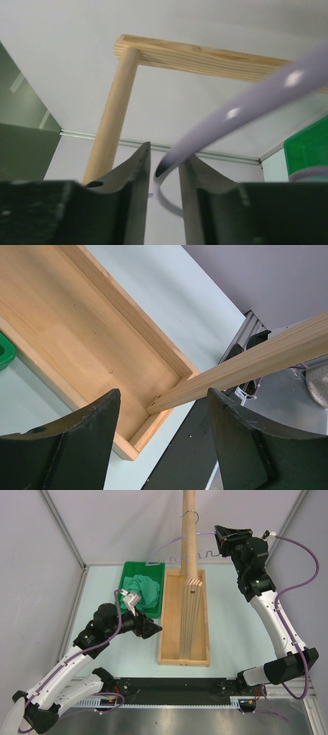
Input: Fingertips to the wooden brace at [245, 367], what's the distance in m? Leave out the unit.
Output: 0.105
